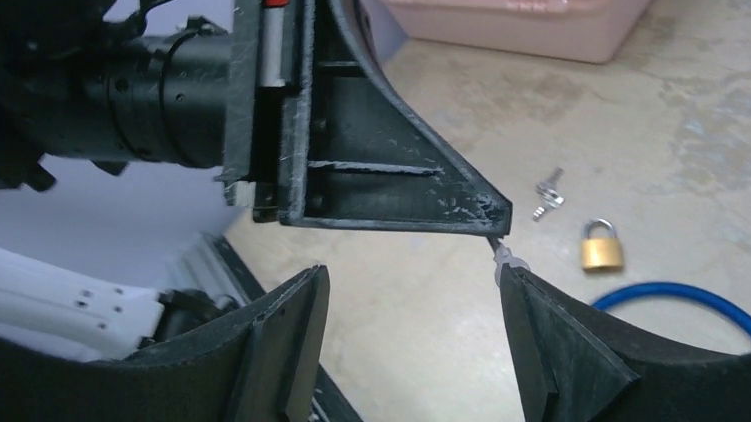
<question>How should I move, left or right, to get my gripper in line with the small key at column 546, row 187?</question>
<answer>right</answer>
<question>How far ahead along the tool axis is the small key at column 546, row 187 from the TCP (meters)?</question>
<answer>0.266</answer>
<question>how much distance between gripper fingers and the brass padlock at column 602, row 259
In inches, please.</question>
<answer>12.8</answer>
